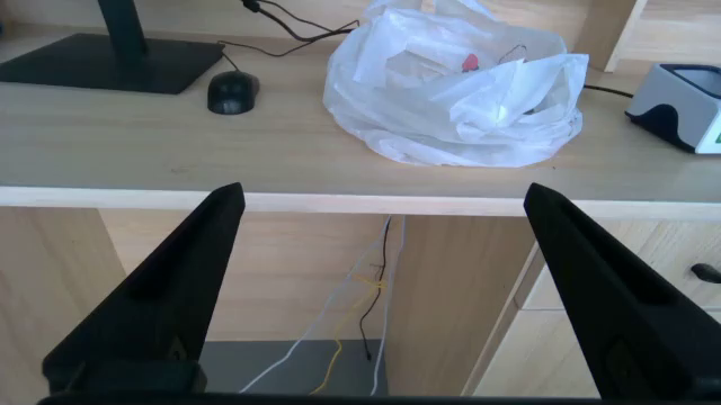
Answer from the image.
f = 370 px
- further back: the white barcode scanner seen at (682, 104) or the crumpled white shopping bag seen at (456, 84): white barcode scanner
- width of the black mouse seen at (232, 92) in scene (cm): 5.3
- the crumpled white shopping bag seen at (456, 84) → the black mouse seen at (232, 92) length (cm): 24.3
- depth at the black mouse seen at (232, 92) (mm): 409
